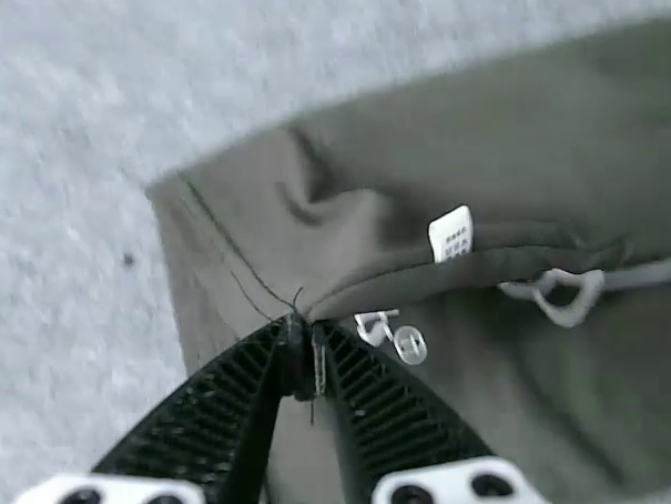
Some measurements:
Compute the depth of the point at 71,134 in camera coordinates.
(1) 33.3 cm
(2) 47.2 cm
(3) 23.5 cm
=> 3
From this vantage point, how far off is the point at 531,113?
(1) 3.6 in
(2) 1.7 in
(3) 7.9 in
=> 3
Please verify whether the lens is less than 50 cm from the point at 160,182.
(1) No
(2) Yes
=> 2
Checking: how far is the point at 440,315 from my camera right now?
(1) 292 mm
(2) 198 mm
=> 2
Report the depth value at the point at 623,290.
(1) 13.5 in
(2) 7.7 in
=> 2
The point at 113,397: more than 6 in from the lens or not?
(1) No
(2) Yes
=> 2
